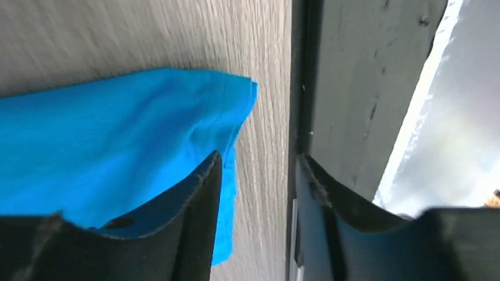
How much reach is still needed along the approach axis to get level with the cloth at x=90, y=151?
Looks like 8 mm.
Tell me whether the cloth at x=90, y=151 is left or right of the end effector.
Looks like left.
